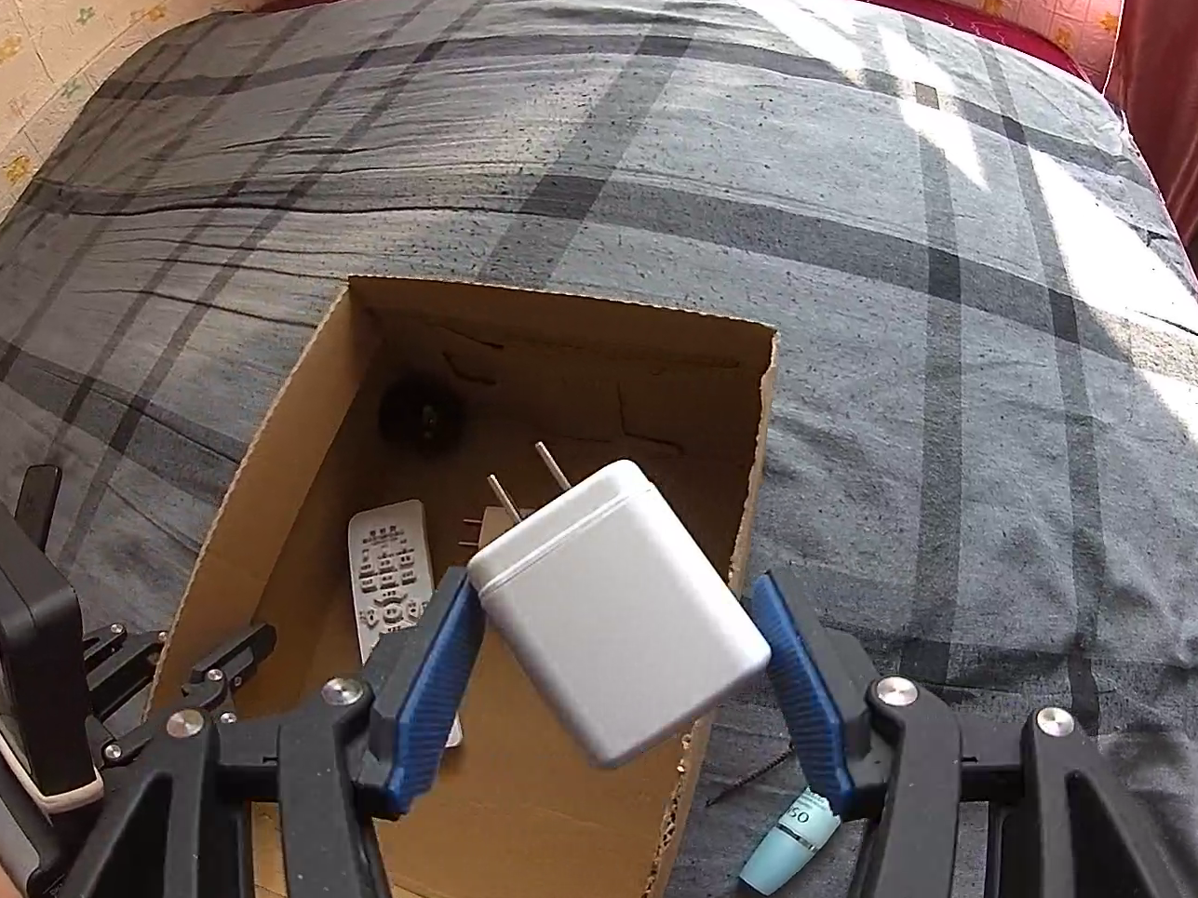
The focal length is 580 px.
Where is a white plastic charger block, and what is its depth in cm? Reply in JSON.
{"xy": [603, 593], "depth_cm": 10.2}
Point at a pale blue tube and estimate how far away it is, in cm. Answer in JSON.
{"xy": [810, 824], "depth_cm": 21.0}
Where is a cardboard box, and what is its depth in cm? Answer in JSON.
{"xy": [531, 866], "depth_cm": 22.1}
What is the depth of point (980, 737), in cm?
6.8
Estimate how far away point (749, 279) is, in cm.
38.9
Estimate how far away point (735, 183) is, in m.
0.44
